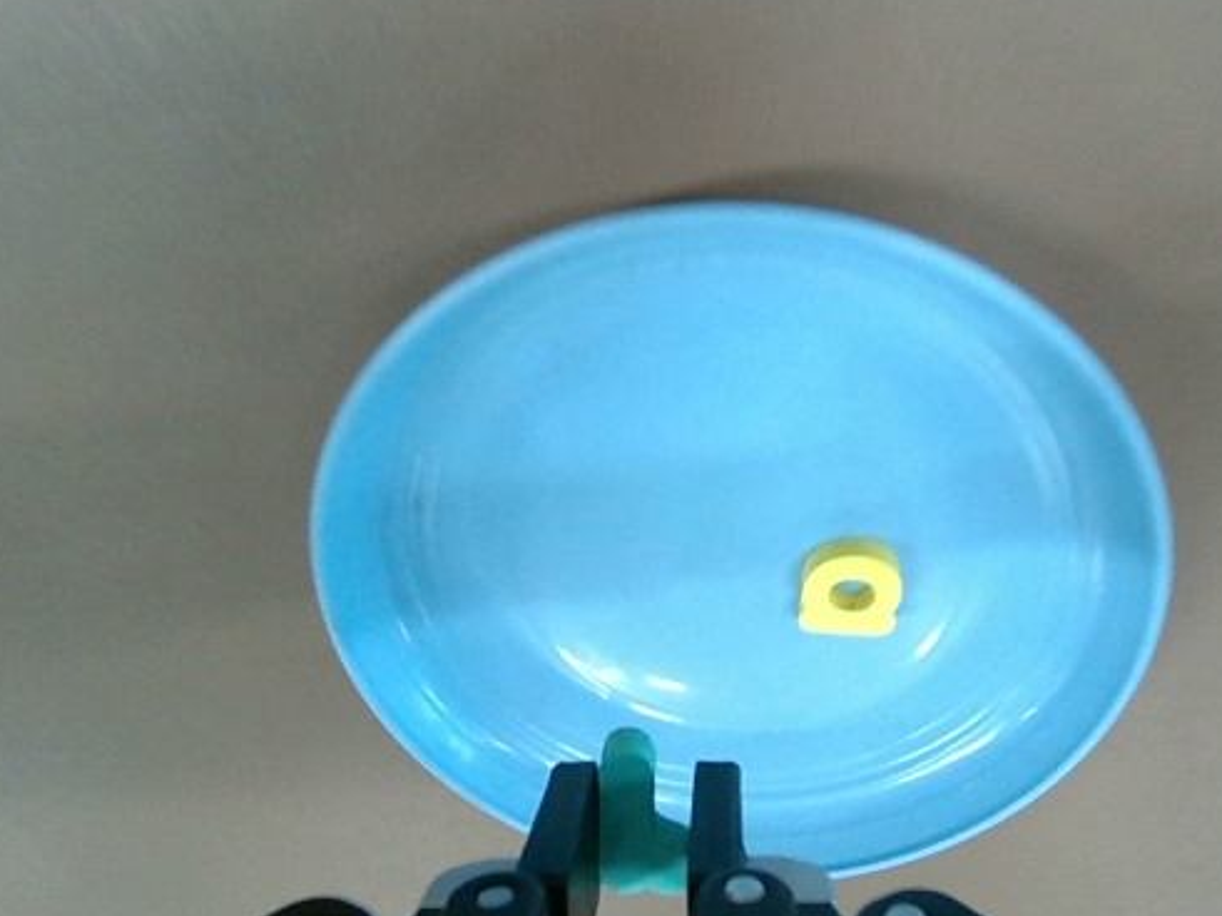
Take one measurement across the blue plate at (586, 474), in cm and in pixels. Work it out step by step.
Real size ≈ 18.8 cm
Edge pixels: (323, 469), (1165, 589)
Size in the image = sqrt((1165 - 323)^2 + (589 - 469)^2) = 851 px
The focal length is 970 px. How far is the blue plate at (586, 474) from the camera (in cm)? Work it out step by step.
Depth = focal length * real size / size in the image = 970 * 18.8 / 851 = 21.4 cm
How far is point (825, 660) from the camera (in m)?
0.256
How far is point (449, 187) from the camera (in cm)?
19.9
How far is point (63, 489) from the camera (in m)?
0.244
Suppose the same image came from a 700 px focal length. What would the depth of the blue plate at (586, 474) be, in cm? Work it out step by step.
Depth = focal length * real size / size in the image = 700 * 18.8 / 851 = 15.5 cm
